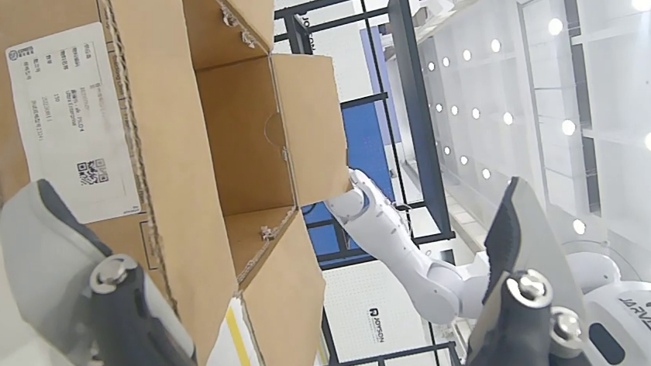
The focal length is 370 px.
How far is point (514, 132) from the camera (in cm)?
590.3
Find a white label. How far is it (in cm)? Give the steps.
Location: (64, 122)
Edges: (51, 35), (92, 222)
Span in the image = sqrt((92 - 51)^2 + (222 - 35)^2) = 191 px
Real span: about 12.8 cm
Depth = focal length * real span / span in the image = 370 * 12.8 / 191 = 24.8 cm
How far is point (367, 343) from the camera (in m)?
3.628
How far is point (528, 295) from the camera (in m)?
0.080
